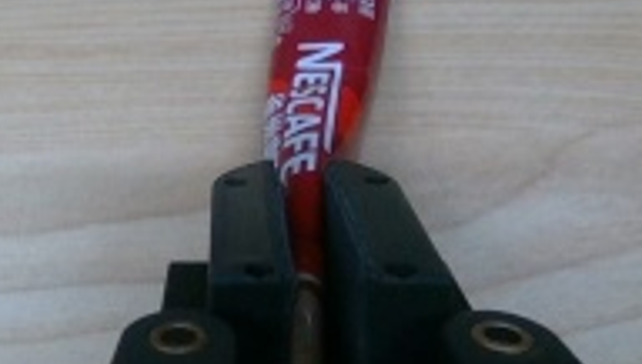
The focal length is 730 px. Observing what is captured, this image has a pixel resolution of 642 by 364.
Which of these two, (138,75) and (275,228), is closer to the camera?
(275,228)

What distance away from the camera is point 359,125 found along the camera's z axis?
13.2cm

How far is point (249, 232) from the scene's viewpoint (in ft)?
0.28

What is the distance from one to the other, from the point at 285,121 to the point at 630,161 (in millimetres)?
67

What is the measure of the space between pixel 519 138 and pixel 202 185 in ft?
0.20

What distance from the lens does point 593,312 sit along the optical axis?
13.0 cm

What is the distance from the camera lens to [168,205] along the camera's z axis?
0.14m

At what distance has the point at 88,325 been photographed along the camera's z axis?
0.12 metres

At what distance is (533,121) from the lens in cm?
14.9

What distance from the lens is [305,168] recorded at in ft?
0.39

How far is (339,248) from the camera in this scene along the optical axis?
0.300ft

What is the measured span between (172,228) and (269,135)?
27 mm

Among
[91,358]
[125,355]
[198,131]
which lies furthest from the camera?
[198,131]

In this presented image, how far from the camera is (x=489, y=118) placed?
0.15 metres

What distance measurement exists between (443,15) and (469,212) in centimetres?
4.8

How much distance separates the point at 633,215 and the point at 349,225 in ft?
0.24

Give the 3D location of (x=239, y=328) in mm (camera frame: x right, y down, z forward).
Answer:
(-9, 16, 77)

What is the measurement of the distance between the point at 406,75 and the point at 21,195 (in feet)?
0.27

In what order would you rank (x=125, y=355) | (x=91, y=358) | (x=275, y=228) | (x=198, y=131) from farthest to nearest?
(x=198, y=131) → (x=91, y=358) → (x=275, y=228) → (x=125, y=355)

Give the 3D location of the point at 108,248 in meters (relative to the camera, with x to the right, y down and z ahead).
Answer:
(-0.040, 0.013, 0.133)

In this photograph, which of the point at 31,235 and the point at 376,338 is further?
the point at 31,235

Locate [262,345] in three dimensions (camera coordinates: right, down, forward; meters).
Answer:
(-0.006, 0.018, 0.077)
